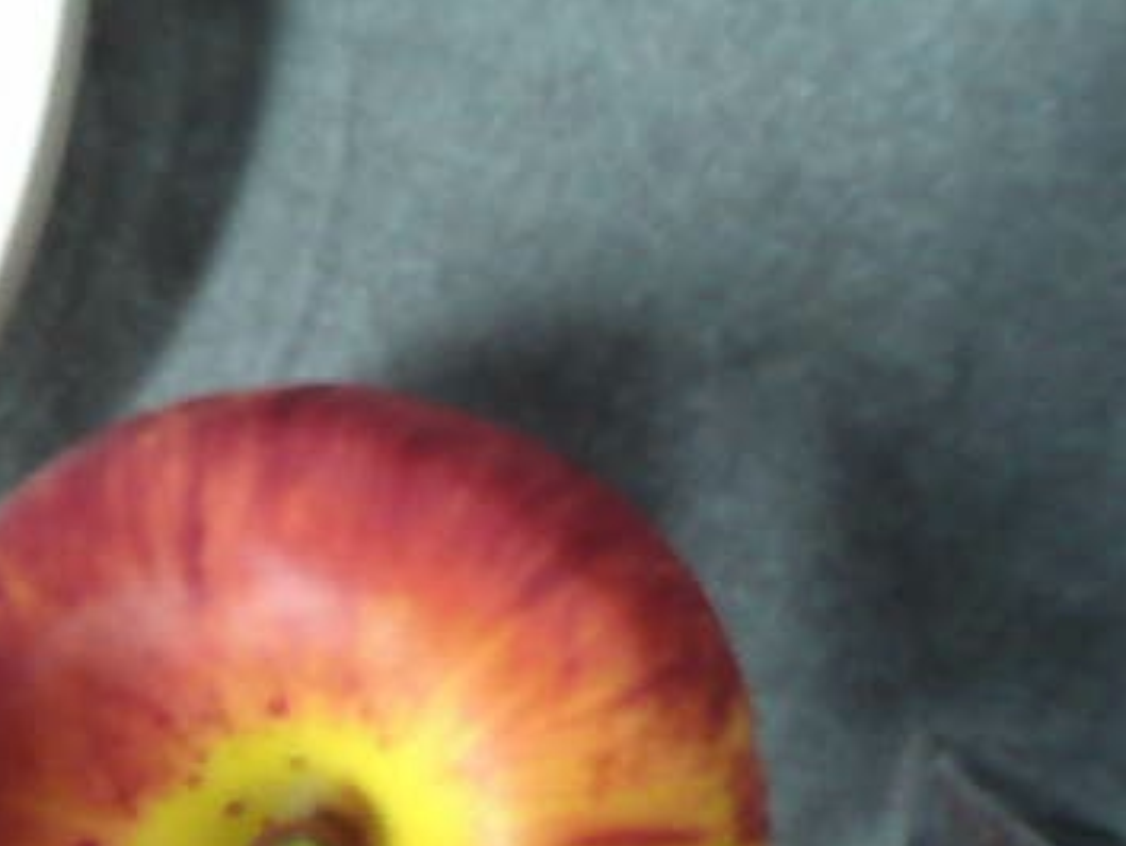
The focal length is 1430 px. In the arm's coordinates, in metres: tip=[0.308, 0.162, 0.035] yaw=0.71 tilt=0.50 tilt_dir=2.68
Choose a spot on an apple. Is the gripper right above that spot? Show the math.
Apple: at (314, 828)
Where the gripper would land: (416, 777)
Error right in the image ≈ 0.000 m
Error up in the image ≈ 0.000 m
Image right, in the arm's axes = (cos(yaw), sin(yaw)) = (cos(0.71), sin(0.71)) = (0.758, 0.652)
Image up, in the arm's axes = (-sin(yaw), cos(yaw)) = (-0.652, 0.758)
Move = error right × image right + error up × image up = 0.000 × (0.758, 0.652) + 0.000 × (-0.652, 0.758) = (0.000, 0.000) m
Target = tip + move = (0.308, 0.162) + (0.000, 0.000) = (0.308, 0.162) m
Distance to move = √(0.000² + 0.000²) = 0.000 m
Lined up (within 0.02 m)? 0.000 < 0.02, so yes
